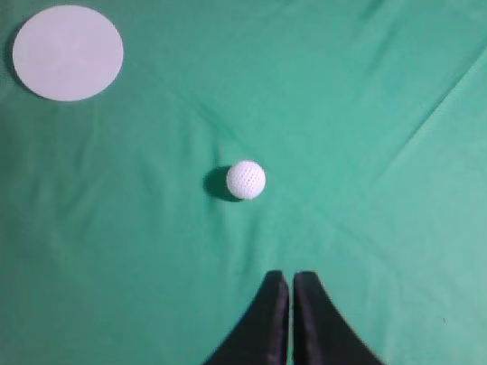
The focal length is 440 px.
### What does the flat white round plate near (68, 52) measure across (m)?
0.129 m

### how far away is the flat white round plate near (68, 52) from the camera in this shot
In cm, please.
53.2 cm

